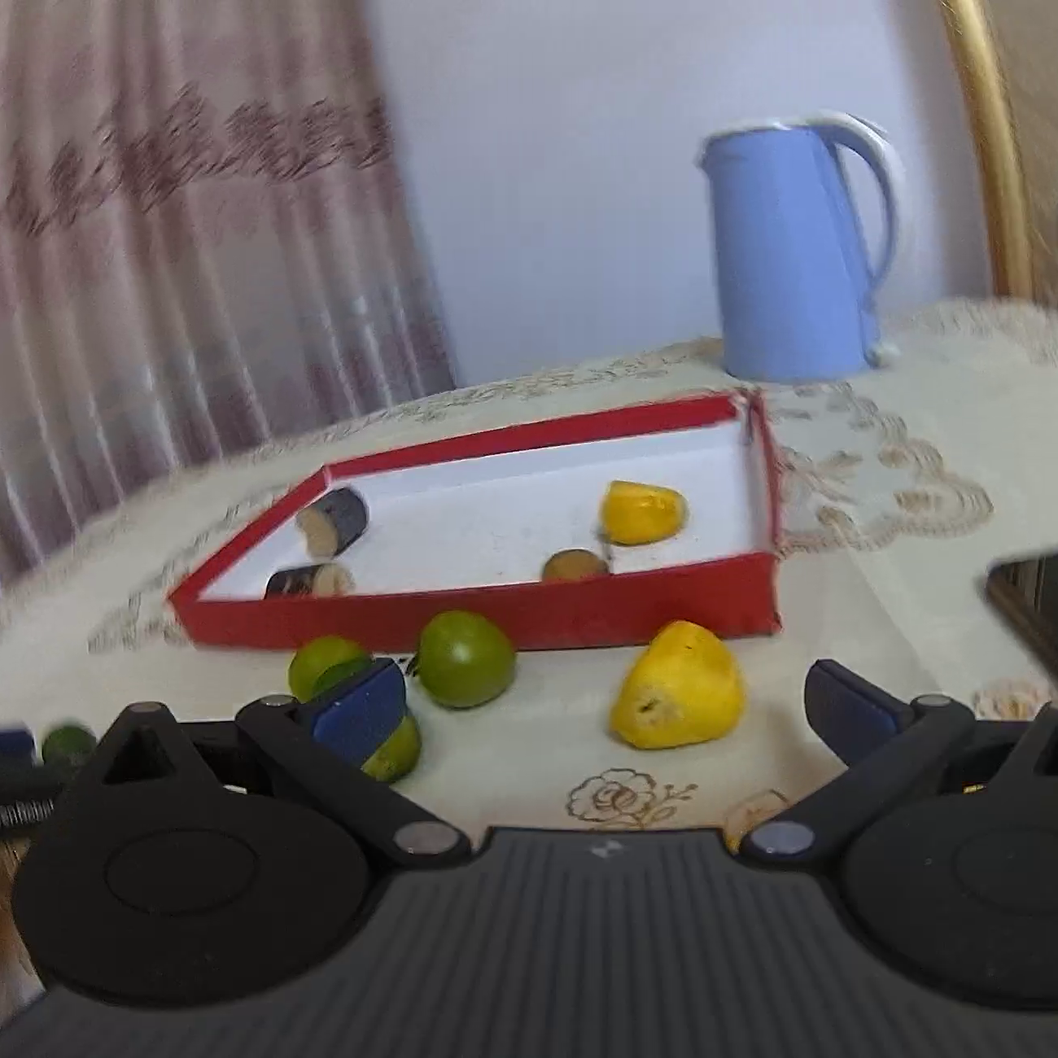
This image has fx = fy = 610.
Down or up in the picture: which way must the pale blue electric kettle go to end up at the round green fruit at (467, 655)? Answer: Down.
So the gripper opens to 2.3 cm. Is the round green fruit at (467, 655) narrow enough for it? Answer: No.
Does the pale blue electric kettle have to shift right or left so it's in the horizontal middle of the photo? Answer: Left.
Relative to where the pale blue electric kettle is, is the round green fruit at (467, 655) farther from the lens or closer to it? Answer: Closer.
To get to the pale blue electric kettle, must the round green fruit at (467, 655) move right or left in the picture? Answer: Right.
